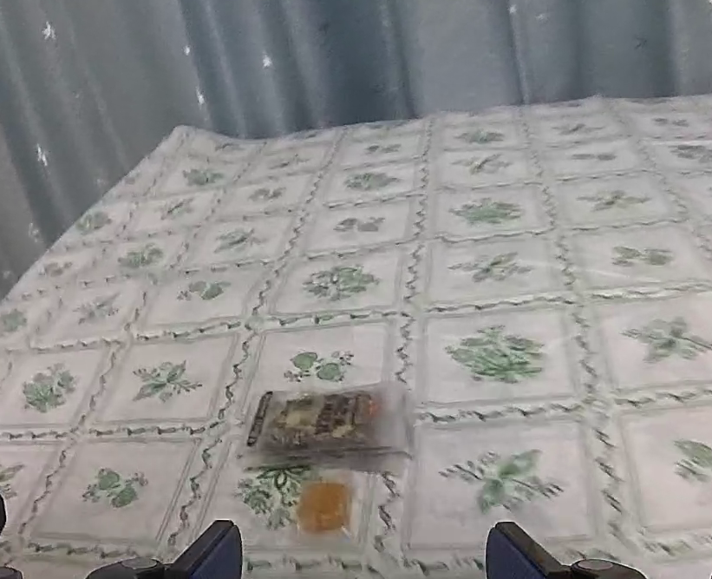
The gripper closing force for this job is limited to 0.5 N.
Please report the distance between the lens and the spot at (512, 68). (Unit: cm)

Around 71.2 cm.

I need to know which of the spot at (529, 568) and the spot at (495, 155) is farther from the camera.

The spot at (495, 155) lies farther out.

I need to know: is the small amber candy at pixel (323, 506) over 20 cm from the camera?

Yes.

Relative to the camera, is the spot at (275, 465) farther off than the floral tablecloth at pixel (495, 213)?

No.

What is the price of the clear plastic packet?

The price of the packet cannot be determined from the photo.

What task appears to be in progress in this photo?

Possibly picking up small packaged items.

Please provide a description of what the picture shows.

Two dark gripper fingers are visible at the lower edge, facing a clear plastic packet and a small amber square item on a white cloth with green floral squares, with a grey-blue curtain behind.

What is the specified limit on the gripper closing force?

The gripper closing force is limited to 0.5 N.

